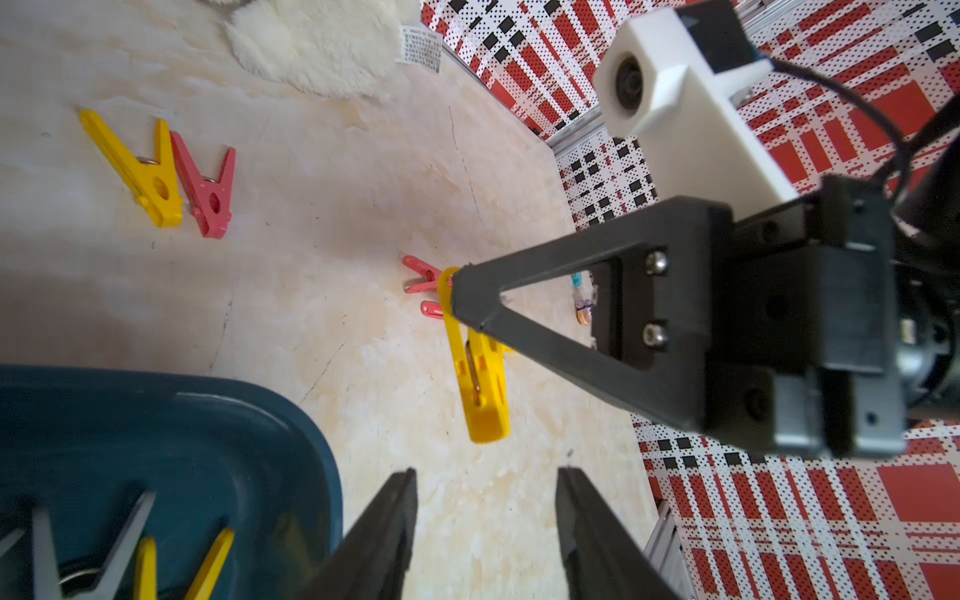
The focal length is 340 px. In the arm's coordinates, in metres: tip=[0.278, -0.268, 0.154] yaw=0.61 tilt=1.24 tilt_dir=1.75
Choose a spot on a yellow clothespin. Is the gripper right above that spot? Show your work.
Yellow clothespin: at (151, 176)
Spot straight below the gripper: (341, 500)
Error right in the image ≈ -0.103 m
Error up in the image ≈ 0.127 m
Image right, in the arm's axes = (cos(yaw), sin(yaw)) = (cos(0.61), sin(0.61)) = (0.820, 0.573)
Image up, in the arm's axes = (-sin(yaw), cos(yaw)) = (-0.573, 0.820)
Move = error right · image right + error up · image up = -0.103 · (0.820, 0.573) + 0.127 · (-0.573, 0.820) = (-0.157, 0.045) m
Target = tip + move = (0.278, -0.268) + (-0.157, 0.045) = (0.121, -0.223) m
Length of the move = √((-0.157)² + 0.045²) = 0.163 m
Lined up (within 0.02 m)? 0.163 ≥ 0.02, so no
